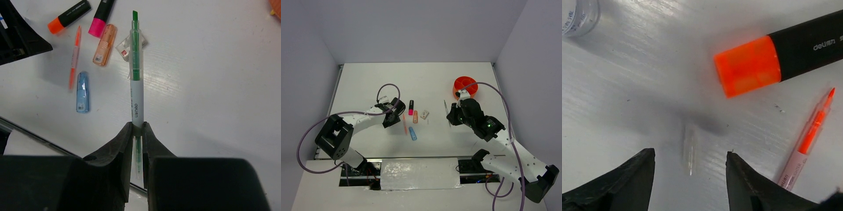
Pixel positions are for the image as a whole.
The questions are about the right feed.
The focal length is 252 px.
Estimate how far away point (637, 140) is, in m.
0.164
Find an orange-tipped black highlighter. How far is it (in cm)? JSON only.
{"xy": [807, 47], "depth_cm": 13.2}
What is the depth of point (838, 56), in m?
0.138
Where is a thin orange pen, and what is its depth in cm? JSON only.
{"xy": [807, 138], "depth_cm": 16.5}
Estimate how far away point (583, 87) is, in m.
0.150
